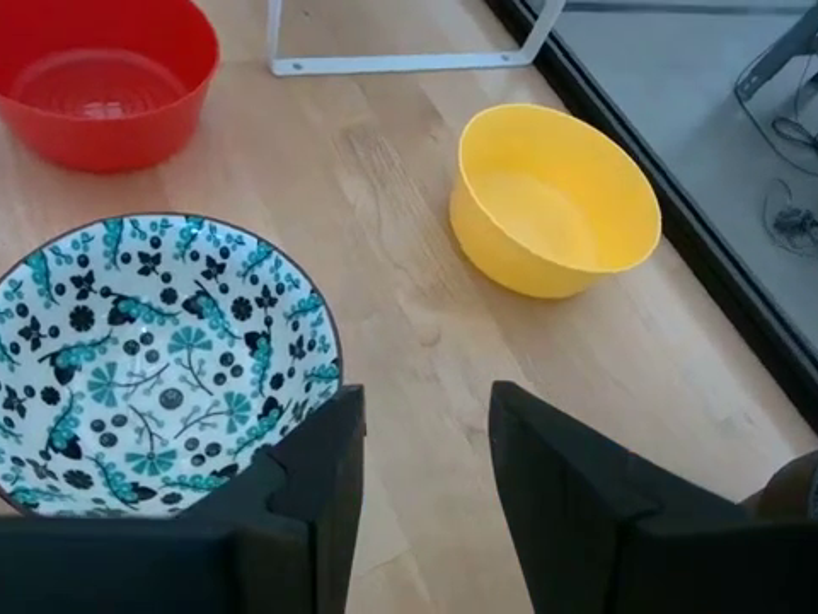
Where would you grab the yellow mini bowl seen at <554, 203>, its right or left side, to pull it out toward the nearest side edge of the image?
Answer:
right
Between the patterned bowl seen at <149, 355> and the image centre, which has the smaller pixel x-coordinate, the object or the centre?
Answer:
the object
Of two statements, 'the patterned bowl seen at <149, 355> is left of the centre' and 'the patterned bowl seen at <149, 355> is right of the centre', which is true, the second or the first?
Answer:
the first
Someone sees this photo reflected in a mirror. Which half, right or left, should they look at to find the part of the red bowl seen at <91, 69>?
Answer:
right
